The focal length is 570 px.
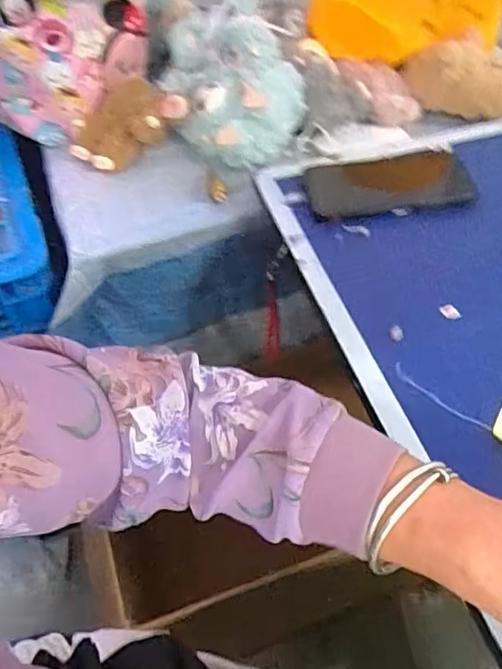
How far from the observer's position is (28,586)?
70.0cm

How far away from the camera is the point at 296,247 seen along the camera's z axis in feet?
1.727

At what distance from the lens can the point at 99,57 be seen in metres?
0.657

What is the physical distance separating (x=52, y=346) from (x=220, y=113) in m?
0.419

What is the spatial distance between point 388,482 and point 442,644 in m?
0.659

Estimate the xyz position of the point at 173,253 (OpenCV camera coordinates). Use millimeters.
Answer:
(-79, -84, 596)

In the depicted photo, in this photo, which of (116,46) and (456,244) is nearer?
(456,244)

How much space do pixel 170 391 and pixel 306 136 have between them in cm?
45.3

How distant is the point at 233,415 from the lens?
0.328 m

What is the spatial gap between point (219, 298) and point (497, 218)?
31.4 centimetres

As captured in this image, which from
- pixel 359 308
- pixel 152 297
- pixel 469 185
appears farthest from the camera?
pixel 152 297

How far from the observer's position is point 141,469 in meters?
0.308

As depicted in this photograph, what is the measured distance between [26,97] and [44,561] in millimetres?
566

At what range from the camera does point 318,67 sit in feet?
2.231

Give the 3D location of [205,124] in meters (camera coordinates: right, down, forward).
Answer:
(-0.051, -0.236, 0.654)

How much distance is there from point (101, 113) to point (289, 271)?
279 millimetres

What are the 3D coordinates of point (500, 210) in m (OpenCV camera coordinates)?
(0.240, -0.119, 0.541)

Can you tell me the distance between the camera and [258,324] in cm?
72.5

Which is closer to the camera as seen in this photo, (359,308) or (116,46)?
(359,308)

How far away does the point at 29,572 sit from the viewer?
2.336ft

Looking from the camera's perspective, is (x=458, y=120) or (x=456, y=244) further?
(x=458, y=120)

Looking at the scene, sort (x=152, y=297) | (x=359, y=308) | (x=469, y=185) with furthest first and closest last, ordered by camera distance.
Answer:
(x=152, y=297)
(x=469, y=185)
(x=359, y=308)

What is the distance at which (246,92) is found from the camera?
616 mm
